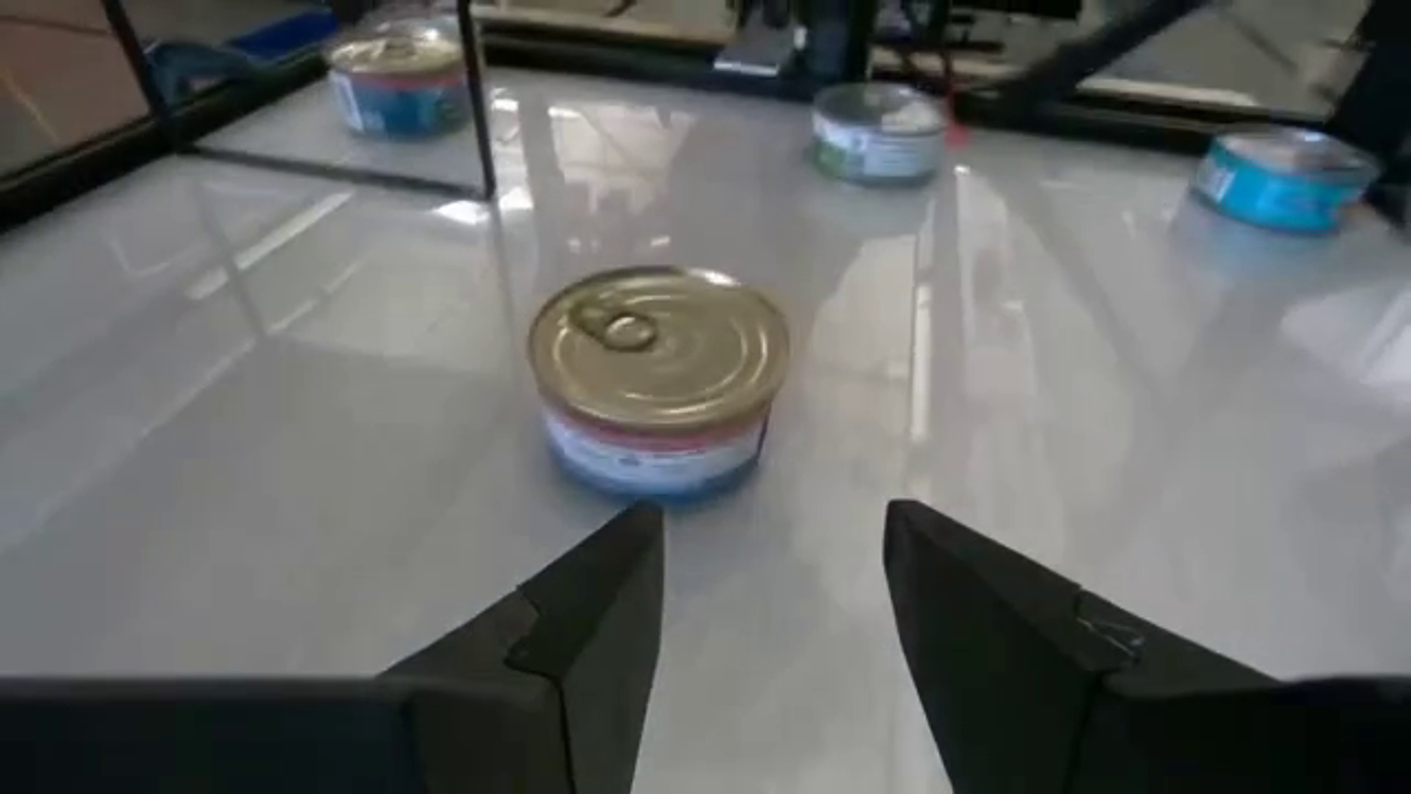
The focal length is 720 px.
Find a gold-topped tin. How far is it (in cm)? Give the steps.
Location: (658, 340)
Opposite edges: (530, 349), (788, 349)
Size in the image = 788 - 530 = 258 px
Physical size ≈ 8.4 cm
Distance from the camera = focal length * physical size / size in the image = 720 * 8.4 / 258 = 23.4 cm
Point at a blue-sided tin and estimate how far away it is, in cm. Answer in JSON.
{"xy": [1282, 175], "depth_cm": 41.0}
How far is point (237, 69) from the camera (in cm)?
47.2
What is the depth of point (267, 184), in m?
0.40
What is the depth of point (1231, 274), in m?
0.38
